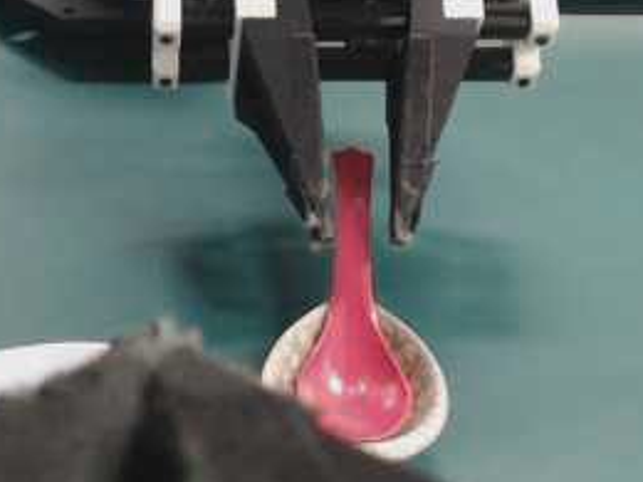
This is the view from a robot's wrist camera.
1. What's the additional depth of the point at (152, 176) compared with the spoon @ (354, 337)?
Depth difference is 5.7 inches.
2. So is the point at (602, 70) further from the camera than 70 inches, would you say? True or false?
False.
3. The point at (58, 248) is it farther from camera than the point at (565, 6)? True or false?
False.
4. From the camera, how far is the point at (500, 349)?
The depth is 24.0 inches.
5. What is the distance between the camera and the point at (169, 292)?
It's roughly 24.6 inches from the lens.
6. Measure the straight-line distance from the point at (552, 295) to the spoon @ (354, 337).
Best guess: 4.9 inches.
7. Q: distance between the point at (602, 70) and the point at (169, 292)?
That's roughly 11.4 inches.
